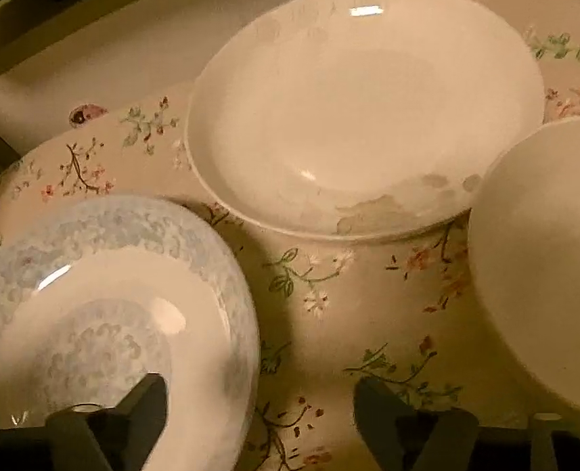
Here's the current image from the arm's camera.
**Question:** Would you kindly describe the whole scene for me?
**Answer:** Several pieces of pale dishware are seen from above under warm, dim light. A plain white dish is at the top, a dish with a grey-blue patterned rim and center is on the left, and part of another plain white dish shows on the right. Dark gripper fingers are visible along the bottom edge.

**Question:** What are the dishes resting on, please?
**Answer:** A floral-patterned surface

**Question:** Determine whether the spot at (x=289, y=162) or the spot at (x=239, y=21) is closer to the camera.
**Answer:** the spot at (x=289, y=162)

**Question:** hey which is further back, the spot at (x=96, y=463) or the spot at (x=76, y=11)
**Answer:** the spot at (x=76, y=11)

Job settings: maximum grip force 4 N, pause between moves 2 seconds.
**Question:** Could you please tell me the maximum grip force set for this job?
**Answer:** 4 N

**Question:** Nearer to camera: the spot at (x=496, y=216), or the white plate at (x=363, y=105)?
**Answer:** the spot at (x=496, y=216)

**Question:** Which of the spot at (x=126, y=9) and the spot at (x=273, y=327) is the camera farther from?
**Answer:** the spot at (x=126, y=9)

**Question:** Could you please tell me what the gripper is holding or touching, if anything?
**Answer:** The gripper does not appear to be holding anything; its dark fingers are apart at the bottom of the view.

